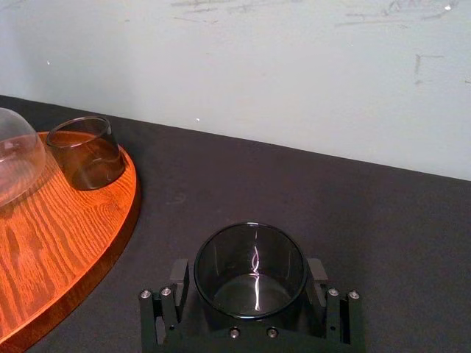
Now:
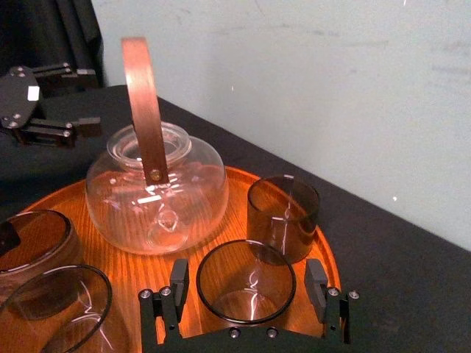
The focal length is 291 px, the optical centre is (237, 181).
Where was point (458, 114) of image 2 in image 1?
[200, 37]
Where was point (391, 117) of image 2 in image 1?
[165, 52]
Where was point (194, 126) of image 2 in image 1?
[26, 109]
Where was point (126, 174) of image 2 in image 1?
out of view
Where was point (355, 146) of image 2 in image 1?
[155, 86]
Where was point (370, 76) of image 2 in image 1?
[139, 21]
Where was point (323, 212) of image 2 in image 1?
[141, 145]
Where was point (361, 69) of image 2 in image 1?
[131, 17]
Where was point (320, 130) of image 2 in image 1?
[128, 80]
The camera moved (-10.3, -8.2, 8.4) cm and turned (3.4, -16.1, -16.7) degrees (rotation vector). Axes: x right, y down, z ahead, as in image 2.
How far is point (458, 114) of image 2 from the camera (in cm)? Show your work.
Match in image 1: (200, 37)
Lens distortion: small
Corrected for the turn = (200, 37) rotated by (-3.4, 16.1, 16.7) degrees = (322, 62)
Shift in x = 322 - 458 = -136 px
Pixels from centre = 322 - 237 = 85 px
Depth = (focal length × move right - pixels from centre × move ahead) / shift = (291 × (-10.3) - 85 × 8.4) / (-136) = (-2997.3 - 714) / (-136) = -3711.3 / (-136) = 27.3 cm
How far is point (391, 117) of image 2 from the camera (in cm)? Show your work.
Match in image 1: (165, 52)
Lens distortion: small
Corrected for the turn = (165, 52) rotated by (-3.4, 16.1, 16.7) degrees = (284, 70)
Shift in x = 284 - 391 = -107 px
Pixels from centre = 284 - 237 = 47 px
Depth = (focal length × move right - pixels from centre × move ahead) / shift = (291 × (-10.3) - 47 × 8.4) / (-107) = (-2997.3 - 394.8) / (-107) = -3392.1 / (-107) = 31.7 cm
